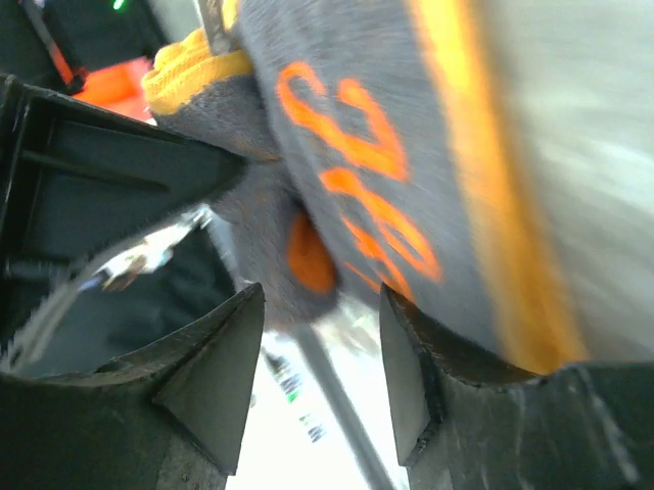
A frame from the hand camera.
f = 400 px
camera proximity pixel column 324, row 130 vs pixel column 442, row 401: pixel column 442, row 401
distance from camera to pixel column 152, row 277: 106.1 cm
lens-to-pixel column 45, row 72 distance: 30.5 cm
depth at pixel column 162, row 301: 105.6 cm
which farther pixel column 426, row 157 vs pixel column 108, row 152: pixel column 108, row 152
